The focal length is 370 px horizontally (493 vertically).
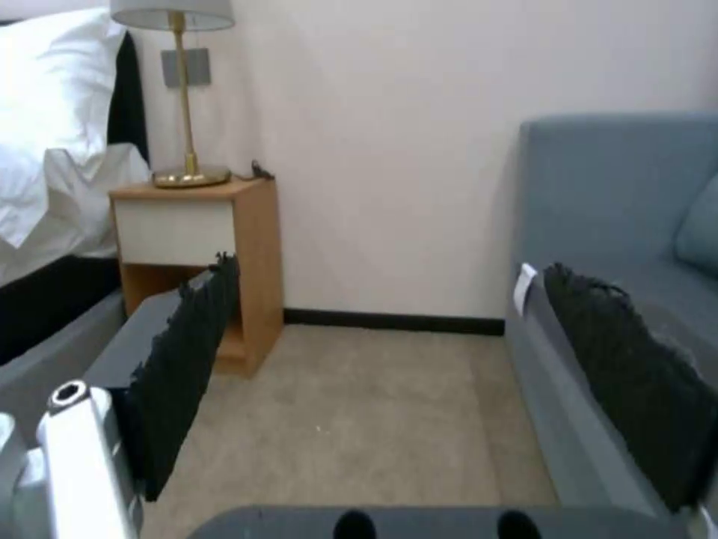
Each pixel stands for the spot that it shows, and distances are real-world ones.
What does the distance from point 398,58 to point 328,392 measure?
0.83 metres

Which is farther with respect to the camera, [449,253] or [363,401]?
[449,253]

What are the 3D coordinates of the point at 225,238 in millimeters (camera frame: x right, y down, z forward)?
(-382, -70, 1033)

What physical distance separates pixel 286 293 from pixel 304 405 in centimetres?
46.4

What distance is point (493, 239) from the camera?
126.0cm

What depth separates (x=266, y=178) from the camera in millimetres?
1241

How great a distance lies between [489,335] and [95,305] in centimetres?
128.5

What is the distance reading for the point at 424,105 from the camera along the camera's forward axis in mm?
1205

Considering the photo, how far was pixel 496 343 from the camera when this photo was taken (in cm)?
128.3

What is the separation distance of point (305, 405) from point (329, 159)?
2.101ft

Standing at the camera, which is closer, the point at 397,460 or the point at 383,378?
the point at 397,460

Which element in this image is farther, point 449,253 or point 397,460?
point 449,253

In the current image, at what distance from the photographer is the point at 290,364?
119.7 centimetres

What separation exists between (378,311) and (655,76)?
102.9 cm

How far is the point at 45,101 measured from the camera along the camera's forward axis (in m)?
1.06

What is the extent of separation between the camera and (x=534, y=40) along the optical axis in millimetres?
1114

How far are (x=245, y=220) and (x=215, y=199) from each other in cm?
10.3

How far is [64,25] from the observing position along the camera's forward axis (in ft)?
3.79

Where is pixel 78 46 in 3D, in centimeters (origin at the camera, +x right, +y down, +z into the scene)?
(-90.0, -54.0, 115.3)

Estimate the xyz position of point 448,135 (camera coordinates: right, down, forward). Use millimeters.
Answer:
(296, -341, 1212)

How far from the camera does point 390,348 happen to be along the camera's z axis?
1.27 metres
